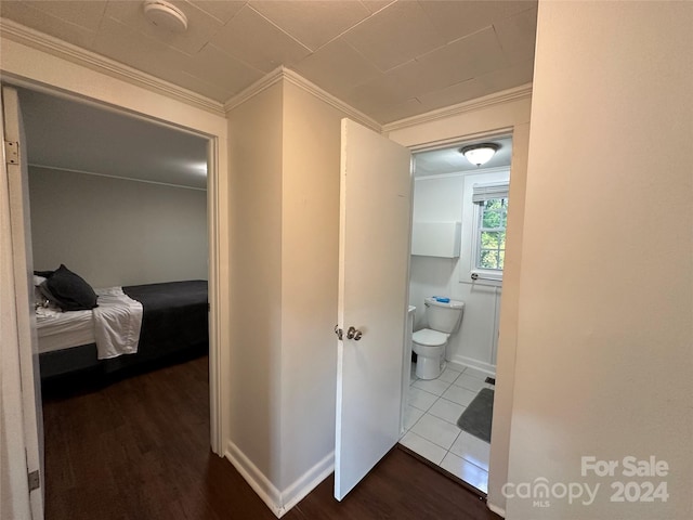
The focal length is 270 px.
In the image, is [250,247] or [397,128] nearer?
[250,247]

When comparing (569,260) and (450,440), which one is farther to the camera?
(450,440)

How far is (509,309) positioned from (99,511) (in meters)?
2.35

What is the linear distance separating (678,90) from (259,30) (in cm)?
121

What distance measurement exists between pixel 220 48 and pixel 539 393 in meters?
1.61

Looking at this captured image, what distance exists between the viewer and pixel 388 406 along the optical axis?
1.73m

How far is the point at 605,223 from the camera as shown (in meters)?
0.53

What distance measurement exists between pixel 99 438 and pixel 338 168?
97.6 inches

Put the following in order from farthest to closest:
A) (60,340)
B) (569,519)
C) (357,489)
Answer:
(60,340) → (357,489) → (569,519)

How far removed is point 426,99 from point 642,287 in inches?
53.7

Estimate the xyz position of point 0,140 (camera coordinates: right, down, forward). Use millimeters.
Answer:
(-1272, -440, 985)

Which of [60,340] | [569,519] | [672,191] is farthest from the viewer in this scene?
[60,340]

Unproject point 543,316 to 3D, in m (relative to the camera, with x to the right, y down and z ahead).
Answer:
(0.44, 0.13, 0.60)

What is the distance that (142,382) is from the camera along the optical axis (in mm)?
2631

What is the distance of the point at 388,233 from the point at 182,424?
6.99ft

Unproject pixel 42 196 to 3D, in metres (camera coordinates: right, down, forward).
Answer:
(-3.69, -0.77, 3.25)

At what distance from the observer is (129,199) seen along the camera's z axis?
3887 mm

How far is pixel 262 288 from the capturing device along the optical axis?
144 cm

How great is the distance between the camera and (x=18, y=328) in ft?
3.59

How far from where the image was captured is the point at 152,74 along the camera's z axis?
4.22 feet

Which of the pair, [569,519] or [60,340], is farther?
[60,340]

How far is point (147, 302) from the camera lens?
3.03 metres

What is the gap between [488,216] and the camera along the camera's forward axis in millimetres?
2971
